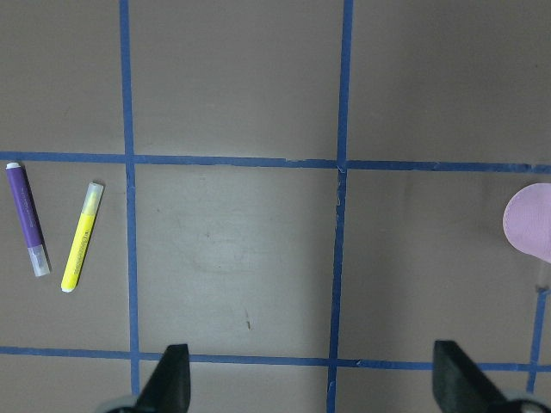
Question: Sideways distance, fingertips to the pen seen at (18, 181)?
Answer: 30.8 cm left, approximately.

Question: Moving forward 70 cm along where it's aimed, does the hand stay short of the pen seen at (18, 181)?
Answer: no

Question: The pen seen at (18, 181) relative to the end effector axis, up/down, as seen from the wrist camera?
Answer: Roughly 5.5 cm up.

